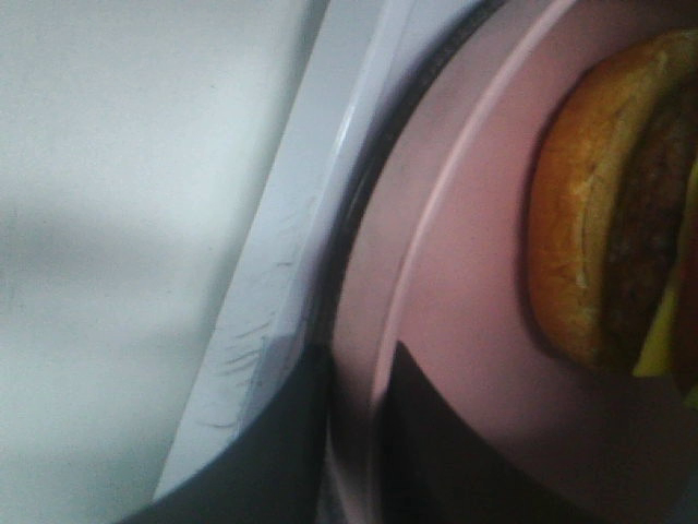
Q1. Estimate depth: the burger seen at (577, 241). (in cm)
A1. 14.5 cm, roughly.

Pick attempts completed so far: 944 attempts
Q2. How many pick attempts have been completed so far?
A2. 944 pick attempts have been completed so far.

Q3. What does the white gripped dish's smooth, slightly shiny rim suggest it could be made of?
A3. Plastic or glazed ceramic

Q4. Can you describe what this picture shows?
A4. A close-up shows dark gripper fingers at the rim of a pink round plate with a burger on it, beside a pale surface.

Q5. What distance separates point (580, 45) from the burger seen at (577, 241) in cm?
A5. 5.7 cm or so.

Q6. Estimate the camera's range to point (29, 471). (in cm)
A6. 15.4 cm from the camera.

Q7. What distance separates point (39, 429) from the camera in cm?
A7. About 15.3 cm.

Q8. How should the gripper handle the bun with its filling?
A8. Hold it gently from both sides so the bun isn't crushed and the filling doesn't slip out.

